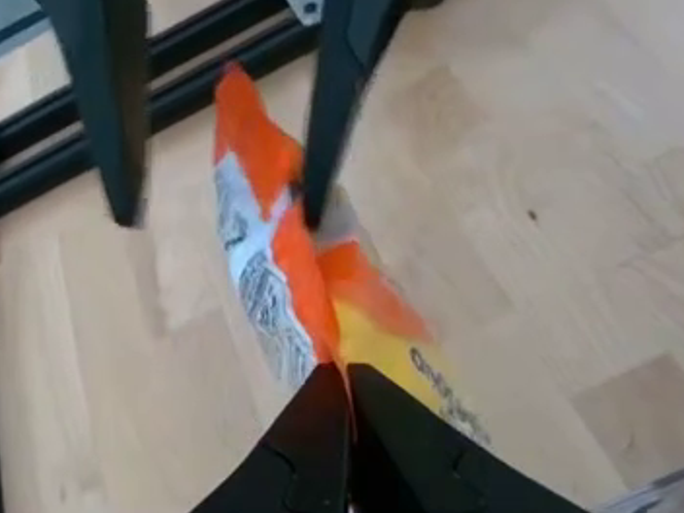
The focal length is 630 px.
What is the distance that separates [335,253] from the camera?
141 millimetres

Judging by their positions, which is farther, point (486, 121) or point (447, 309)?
point (486, 121)

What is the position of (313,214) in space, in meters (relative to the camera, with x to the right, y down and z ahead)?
(-0.007, -0.009, 0.139)

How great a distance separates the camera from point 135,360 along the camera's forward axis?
1.165ft

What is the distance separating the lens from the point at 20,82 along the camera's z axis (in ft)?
1.635

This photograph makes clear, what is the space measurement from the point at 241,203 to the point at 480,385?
18.6 cm

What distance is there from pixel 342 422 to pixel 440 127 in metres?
0.323

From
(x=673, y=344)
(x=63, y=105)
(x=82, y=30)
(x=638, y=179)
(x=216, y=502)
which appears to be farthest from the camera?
(x=63, y=105)

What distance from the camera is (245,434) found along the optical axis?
320mm

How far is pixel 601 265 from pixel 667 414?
0.076 m

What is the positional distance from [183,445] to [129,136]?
9.02 inches

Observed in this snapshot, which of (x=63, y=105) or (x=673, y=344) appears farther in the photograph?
(x=63, y=105)

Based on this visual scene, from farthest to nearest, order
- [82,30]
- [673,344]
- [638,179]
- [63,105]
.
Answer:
1. [63,105]
2. [638,179]
3. [673,344]
4. [82,30]

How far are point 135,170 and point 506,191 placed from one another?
0.832 ft

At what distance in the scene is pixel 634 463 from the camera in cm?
27.6

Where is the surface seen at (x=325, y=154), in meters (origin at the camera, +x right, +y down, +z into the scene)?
(-0.004, -0.022, 0.136)

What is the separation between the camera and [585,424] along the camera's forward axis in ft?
0.945

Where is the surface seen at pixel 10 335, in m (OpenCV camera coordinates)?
(-0.214, 0.051, 0.384)

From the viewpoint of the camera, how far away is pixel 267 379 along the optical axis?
0.332 metres

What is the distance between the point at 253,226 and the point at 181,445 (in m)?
0.211

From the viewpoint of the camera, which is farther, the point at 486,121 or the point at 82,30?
the point at 486,121

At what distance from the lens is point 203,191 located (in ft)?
1.319

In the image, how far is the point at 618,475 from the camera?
0.276 metres
